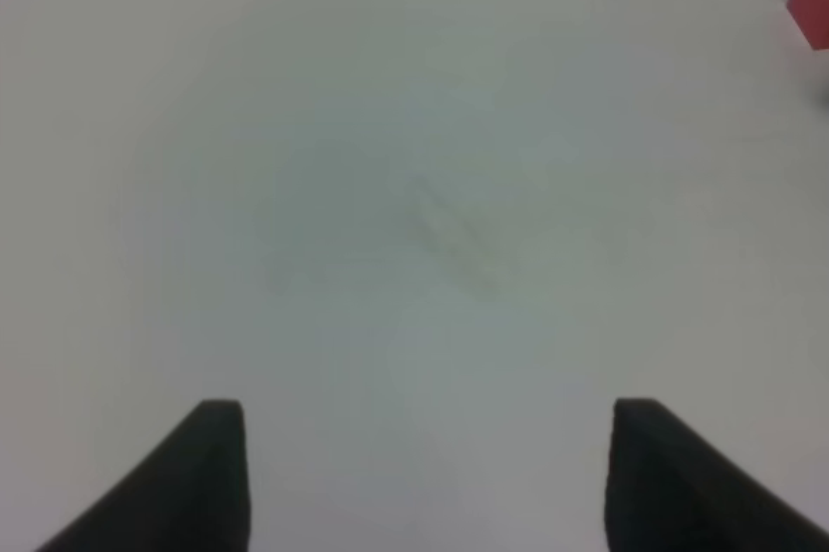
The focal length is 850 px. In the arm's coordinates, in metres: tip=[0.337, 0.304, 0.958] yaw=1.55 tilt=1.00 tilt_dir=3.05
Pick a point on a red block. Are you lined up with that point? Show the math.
Red block: at (826, 3)
Spot straight below the gripper: below the picture
Error right in the picture ~ 0.248 m
Error up in the picture ~ 0.318 m
Picture right, in the arm's axes = (cos(yaw), sin(yaw)) = (cos(1.55), sin(1.55)) = (0.021, 1.000)
Picture up, in the arm's axes = (-sin(yaw), cos(yaw)) = (-1.000, 0.021)
Move = error right * picture right + error up * picture up = 0.248 * (0.021, 1.000) + 0.318 * (-1.000, 0.021) = (-0.313, 0.255) m
New position = tip + move = (0.337, 0.304) + (-0.313, 0.255) = (0.024, 0.559) m
Distance to move = sqrt((-0.313)**2 + 0.255**2) = 0.404 m
Lined up (within 0.02 m)? 0.404 >= 0.02, so no
